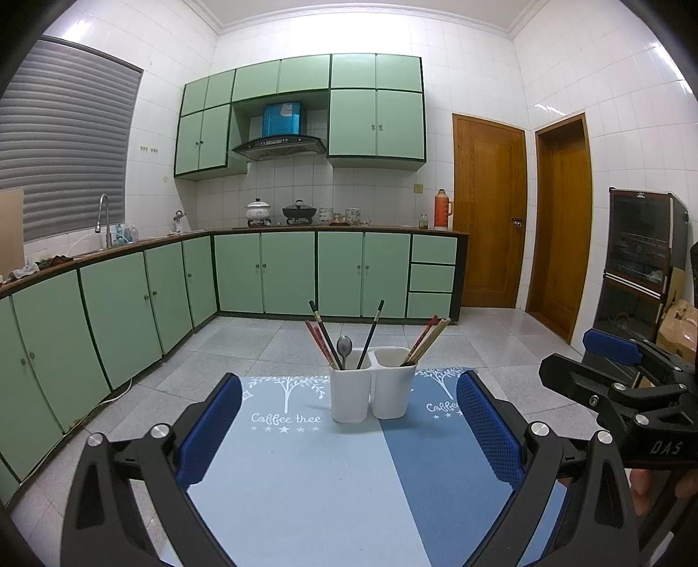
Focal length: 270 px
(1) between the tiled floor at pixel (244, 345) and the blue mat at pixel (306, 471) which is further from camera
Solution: The tiled floor is the more distant one.
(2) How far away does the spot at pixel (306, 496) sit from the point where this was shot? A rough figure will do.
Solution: The depth is 0.3 m.
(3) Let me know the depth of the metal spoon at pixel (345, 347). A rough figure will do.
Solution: I'd estimate 0.5 m.
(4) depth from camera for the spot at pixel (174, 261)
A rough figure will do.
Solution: About 1.6 m.
